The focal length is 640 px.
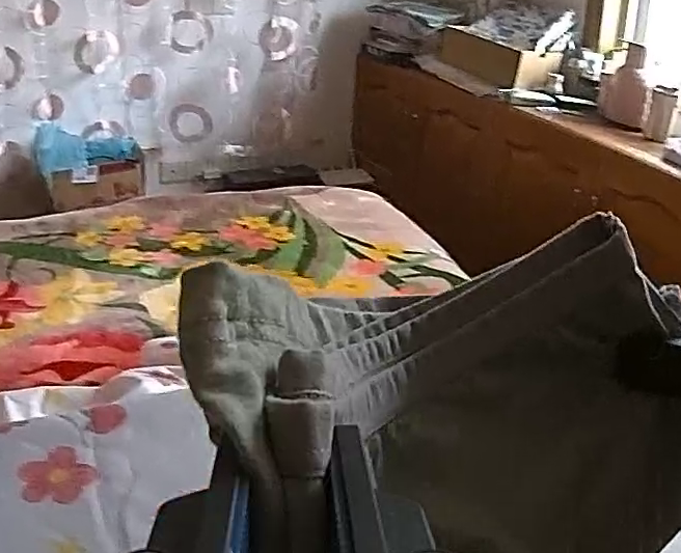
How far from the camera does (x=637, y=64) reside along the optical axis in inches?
61.97

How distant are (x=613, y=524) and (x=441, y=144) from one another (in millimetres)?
1927

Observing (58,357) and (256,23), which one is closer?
(58,357)

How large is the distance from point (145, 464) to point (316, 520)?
33.9cm

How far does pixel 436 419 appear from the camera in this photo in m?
0.164

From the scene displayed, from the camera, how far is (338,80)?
228.8 centimetres

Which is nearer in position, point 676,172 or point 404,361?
point 404,361

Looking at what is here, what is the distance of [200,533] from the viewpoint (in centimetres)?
8.5

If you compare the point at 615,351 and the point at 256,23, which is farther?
the point at 256,23

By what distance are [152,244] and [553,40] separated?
1369 millimetres

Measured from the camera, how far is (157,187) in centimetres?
205.1

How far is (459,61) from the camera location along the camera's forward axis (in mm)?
1929

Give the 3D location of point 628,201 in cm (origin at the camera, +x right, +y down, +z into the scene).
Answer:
(70.2, -18.1, 143.0)

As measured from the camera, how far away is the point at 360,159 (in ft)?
7.928

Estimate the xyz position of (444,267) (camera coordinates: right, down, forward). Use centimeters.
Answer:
(21.7, -2.0, 131.7)

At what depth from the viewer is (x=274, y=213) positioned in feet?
4.915

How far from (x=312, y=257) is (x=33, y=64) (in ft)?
3.866

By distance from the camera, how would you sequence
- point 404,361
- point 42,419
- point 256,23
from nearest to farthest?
1. point 404,361
2. point 42,419
3. point 256,23

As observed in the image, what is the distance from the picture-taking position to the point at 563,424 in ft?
0.563

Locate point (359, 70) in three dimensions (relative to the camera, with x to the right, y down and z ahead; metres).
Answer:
(0.079, -0.772, 2.302)

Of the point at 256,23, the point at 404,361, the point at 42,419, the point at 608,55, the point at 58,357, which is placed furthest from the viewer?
the point at 256,23

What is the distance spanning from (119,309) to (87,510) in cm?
75.8

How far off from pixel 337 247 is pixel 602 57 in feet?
3.726
